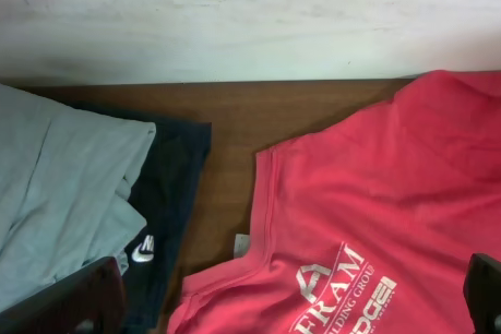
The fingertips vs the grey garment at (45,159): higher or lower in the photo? Lower.
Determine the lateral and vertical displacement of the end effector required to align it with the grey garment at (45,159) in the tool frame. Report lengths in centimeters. 21.6cm to the left / 7.0cm down.
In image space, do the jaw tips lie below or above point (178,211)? Below.
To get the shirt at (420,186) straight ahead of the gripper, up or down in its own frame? Down.
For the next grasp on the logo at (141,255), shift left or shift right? Left.
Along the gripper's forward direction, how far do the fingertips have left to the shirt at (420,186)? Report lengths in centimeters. About 26.6cm.
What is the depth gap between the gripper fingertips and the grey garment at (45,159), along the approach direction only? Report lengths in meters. About 0.196m.
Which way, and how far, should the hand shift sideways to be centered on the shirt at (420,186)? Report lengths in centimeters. 13.9cm to the right.
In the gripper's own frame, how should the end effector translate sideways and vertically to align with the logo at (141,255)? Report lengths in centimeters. 14.0cm to the left / 15.6cm down.
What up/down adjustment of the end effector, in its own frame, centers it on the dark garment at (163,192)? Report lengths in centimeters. 11.6cm down.
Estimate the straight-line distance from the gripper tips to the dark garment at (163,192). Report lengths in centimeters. About 27.7cm.
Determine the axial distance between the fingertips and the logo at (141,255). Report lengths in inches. About 6.9in.
